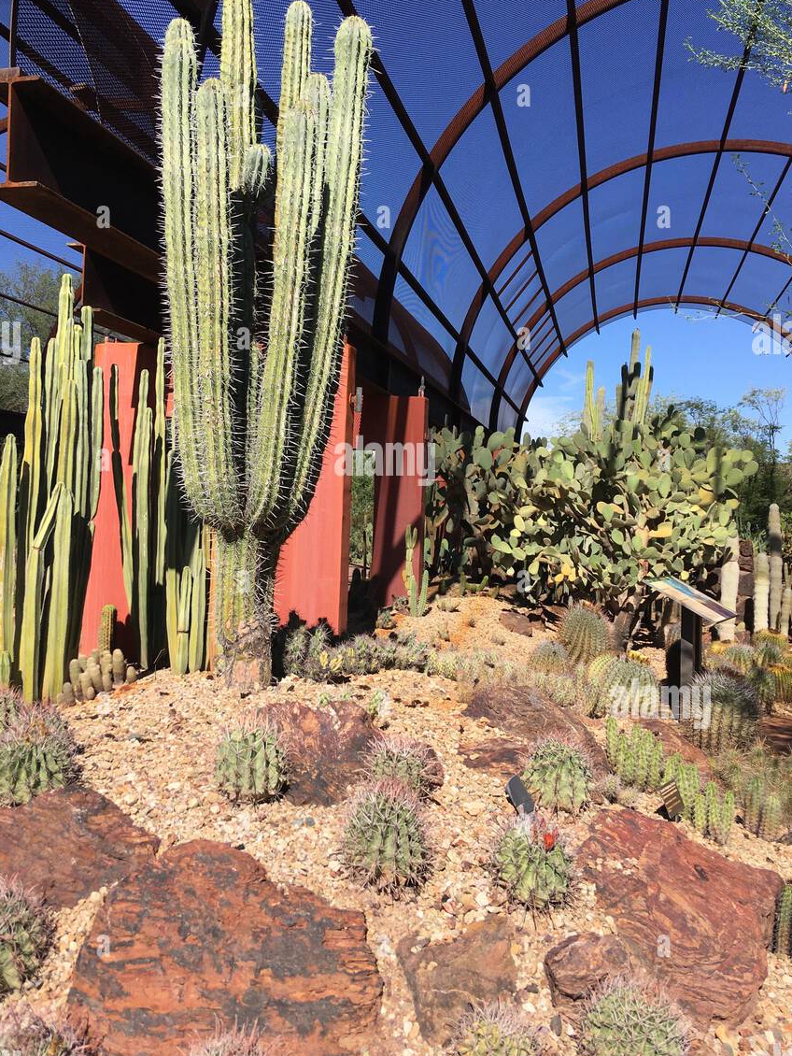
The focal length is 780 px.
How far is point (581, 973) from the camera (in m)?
2.873
